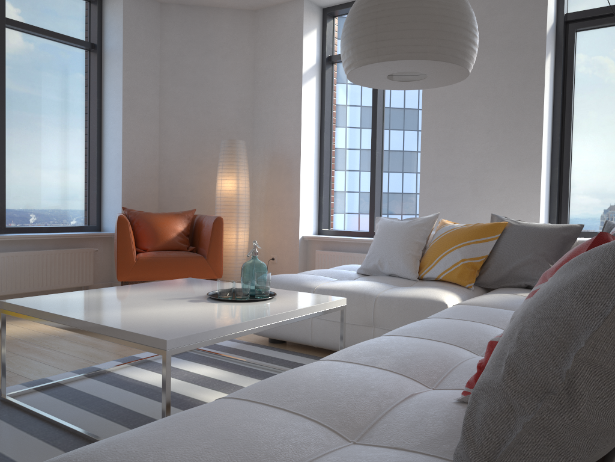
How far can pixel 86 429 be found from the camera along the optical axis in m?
2.02

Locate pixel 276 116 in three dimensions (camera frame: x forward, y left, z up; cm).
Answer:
(560, 33, 120)

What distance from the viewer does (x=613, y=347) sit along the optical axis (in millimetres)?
653

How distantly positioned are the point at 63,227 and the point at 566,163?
4593 millimetres

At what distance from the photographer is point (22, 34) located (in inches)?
193

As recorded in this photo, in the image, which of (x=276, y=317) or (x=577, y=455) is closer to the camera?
(x=577, y=455)

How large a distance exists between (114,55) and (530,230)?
427 cm

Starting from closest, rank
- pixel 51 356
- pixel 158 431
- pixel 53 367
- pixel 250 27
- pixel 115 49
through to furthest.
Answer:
pixel 158 431 < pixel 53 367 < pixel 51 356 < pixel 115 49 < pixel 250 27

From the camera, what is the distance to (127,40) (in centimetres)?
526

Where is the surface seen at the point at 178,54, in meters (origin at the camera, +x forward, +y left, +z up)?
(5.62, 1.36, 1.86)

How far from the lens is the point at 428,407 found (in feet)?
3.87

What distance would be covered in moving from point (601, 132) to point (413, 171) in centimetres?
164

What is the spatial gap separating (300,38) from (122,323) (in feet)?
13.8

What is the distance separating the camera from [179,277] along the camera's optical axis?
448 cm

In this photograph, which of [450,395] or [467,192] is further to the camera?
[467,192]

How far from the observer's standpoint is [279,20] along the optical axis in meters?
5.55

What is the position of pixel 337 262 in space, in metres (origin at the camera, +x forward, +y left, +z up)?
(5.25, -0.29, -0.31)

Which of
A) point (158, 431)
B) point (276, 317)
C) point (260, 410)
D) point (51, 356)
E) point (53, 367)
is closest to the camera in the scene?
point (158, 431)

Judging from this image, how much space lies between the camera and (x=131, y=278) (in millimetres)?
4332

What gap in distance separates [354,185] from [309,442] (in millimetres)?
4704

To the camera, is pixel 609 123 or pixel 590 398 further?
pixel 609 123

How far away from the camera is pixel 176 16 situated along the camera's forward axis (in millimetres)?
5603

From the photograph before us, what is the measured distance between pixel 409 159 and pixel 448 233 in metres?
2.01
